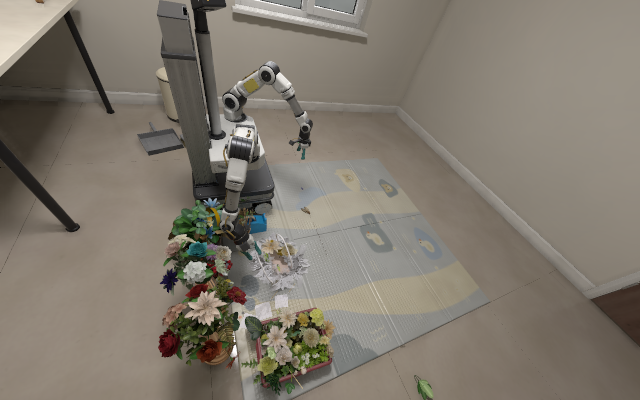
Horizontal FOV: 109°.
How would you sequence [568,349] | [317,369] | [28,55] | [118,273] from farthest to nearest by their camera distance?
[28,55], [568,349], [118,273], [317,369]

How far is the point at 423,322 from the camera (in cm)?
129.8

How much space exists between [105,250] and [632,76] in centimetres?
319.6

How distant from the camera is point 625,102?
1.458 meters

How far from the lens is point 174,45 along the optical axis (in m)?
0.809

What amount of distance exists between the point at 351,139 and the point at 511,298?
6.118 ft

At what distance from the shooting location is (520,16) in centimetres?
187.4

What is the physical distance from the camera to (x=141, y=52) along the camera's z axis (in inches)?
71.37

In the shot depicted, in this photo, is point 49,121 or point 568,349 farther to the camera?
point 49,121

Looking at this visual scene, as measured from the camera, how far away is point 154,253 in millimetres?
1226

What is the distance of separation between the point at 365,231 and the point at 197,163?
113.6 cm

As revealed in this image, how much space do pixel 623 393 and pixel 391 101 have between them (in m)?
3.067

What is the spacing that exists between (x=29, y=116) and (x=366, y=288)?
8.666 feet

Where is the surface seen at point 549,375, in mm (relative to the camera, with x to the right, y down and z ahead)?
(1258, 962, 1266)

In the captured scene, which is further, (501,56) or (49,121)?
(501,56)

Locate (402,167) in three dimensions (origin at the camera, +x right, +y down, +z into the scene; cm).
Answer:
(83.4, -32.9, 233.7)

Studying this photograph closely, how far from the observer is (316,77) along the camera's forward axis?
2.462 meters

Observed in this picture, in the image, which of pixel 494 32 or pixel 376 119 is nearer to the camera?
pixel 494 32

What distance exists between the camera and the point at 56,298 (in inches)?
39.61

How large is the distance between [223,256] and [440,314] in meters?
1.257

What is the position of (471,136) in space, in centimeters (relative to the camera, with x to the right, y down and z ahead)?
(153.4, -64.3, 234.1)

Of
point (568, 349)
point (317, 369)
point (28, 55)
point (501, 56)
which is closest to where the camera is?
point (317, 369)

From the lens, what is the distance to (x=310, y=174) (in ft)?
6.331
